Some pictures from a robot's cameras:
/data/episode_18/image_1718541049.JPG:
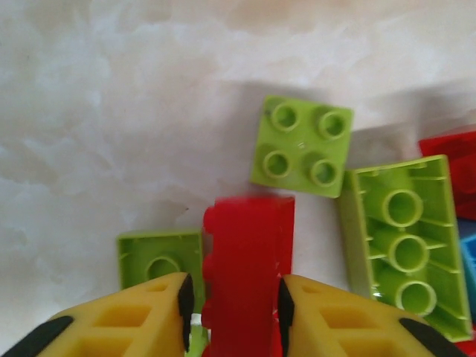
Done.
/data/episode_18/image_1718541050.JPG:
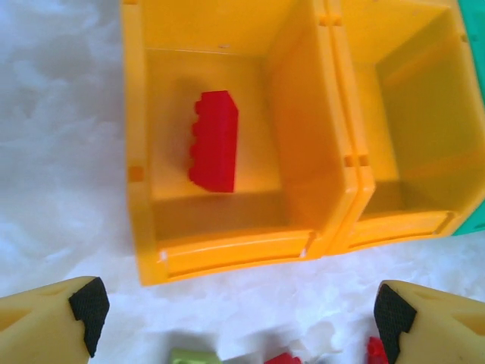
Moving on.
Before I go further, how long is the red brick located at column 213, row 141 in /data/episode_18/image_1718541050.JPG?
close to 6.7 cm
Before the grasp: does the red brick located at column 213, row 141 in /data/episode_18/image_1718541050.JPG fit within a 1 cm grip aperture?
no
